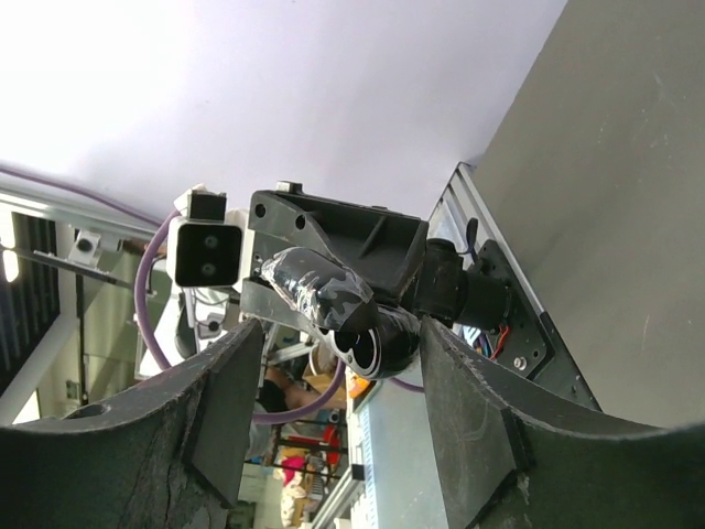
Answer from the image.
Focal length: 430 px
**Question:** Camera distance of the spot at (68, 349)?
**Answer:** about 428.8cm

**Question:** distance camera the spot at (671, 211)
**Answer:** about 33.2cm

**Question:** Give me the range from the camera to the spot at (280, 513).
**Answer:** about 364.6cm

